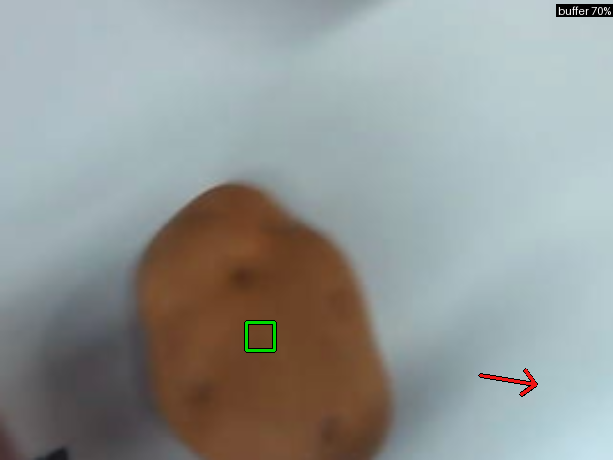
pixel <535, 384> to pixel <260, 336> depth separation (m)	0.05
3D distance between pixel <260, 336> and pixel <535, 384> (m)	0.10
